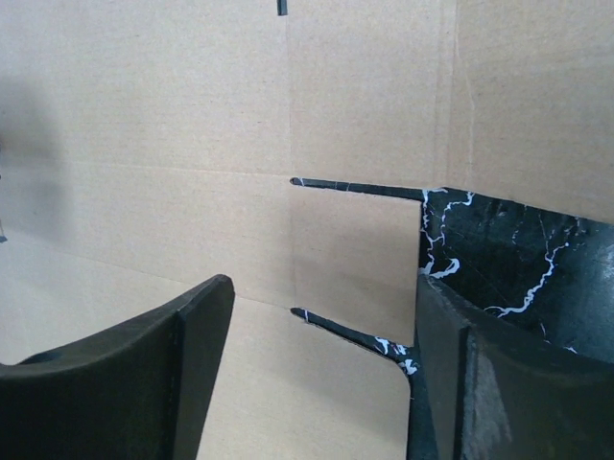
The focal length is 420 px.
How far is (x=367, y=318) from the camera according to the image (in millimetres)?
167

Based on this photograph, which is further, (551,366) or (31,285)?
(31,285)

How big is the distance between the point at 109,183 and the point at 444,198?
18.3 cm

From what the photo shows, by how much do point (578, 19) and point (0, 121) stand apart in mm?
322

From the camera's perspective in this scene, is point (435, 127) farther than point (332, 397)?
No

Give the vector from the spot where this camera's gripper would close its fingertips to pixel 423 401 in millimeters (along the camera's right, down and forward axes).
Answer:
(42, 49, 12)

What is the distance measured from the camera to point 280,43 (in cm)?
15.9

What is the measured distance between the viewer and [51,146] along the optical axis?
25.9 centimetres

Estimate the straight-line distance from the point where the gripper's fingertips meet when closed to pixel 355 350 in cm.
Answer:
4.2

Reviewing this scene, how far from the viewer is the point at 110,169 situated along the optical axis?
0.764 ft

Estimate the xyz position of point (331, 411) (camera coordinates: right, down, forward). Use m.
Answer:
(0.012, 0.083, 0.189)

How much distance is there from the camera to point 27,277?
1.038ft

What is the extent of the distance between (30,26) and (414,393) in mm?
274

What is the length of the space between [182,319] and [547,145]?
112mm

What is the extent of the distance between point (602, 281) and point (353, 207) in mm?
86

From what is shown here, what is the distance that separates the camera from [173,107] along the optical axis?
197 mm

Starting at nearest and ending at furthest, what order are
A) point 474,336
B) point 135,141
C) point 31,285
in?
point 474,336, point 135,141, point 31,285

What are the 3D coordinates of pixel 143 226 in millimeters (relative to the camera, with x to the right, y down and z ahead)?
(-86, -2, 229)

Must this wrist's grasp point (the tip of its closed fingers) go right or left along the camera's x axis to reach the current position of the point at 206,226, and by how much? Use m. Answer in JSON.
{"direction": "left", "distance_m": 0.052}

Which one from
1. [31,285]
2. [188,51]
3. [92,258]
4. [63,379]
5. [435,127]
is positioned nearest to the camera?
[63,379]

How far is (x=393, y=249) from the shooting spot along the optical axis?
6.04 inches

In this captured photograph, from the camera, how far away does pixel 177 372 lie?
0.10 metres

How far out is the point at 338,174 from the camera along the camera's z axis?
0.519ft

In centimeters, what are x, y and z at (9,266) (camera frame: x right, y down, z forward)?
(-22.2, 2.8, 32.8)

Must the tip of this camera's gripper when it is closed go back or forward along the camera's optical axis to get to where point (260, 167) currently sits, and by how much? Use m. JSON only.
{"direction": "forward", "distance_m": 0.028}

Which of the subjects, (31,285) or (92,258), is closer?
(92,258)

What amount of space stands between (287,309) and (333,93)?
95 mm
